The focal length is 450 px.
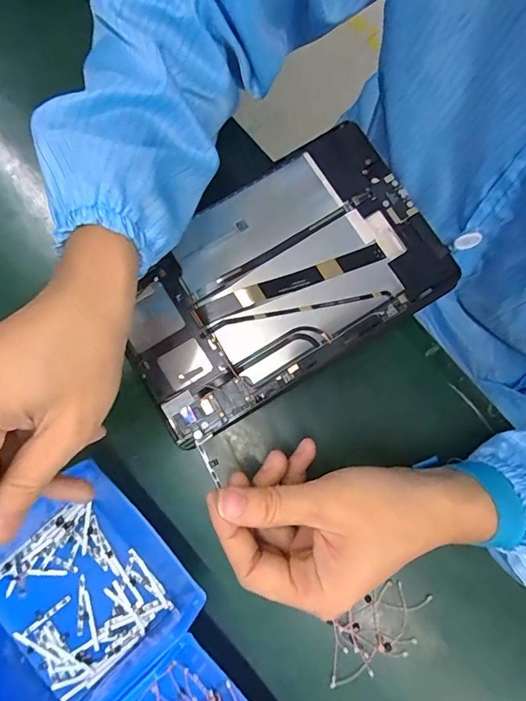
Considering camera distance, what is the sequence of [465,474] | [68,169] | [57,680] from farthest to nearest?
[57,680], [465,474], [68,169]

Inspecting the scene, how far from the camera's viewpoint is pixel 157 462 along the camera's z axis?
0.34 metres

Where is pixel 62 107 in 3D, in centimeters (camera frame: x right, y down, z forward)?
(-11.0, -13.4, 24.9)

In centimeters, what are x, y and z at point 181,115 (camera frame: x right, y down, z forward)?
(-4.9, -14.2, 27.2)

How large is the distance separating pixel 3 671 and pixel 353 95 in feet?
2.17

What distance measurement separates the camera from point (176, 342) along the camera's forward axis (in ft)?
1.09

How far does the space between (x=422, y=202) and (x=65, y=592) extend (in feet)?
1.28

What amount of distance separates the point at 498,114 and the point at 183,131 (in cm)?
18.7

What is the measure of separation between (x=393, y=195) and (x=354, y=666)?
339 mm

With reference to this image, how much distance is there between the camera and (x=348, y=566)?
230 mm

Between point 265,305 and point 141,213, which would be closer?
point 141,213

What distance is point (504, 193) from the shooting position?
29.5cm

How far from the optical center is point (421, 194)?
346 mm

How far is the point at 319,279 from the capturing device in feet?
1.10

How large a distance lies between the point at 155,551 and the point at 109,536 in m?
0.04

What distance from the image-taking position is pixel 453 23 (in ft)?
0.82

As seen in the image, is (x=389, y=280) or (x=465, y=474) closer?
(x=465, y=474)

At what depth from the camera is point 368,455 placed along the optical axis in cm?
36.6

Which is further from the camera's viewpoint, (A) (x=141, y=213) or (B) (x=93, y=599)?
(B) (x=93, y=599)

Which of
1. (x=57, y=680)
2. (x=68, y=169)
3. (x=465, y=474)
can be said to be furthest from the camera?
(x=57, y=680)

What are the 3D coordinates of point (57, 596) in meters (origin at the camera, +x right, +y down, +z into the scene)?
(-0.146, 0.175, 0.321)

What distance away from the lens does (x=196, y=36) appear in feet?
0.91

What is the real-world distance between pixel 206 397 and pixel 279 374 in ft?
0.18
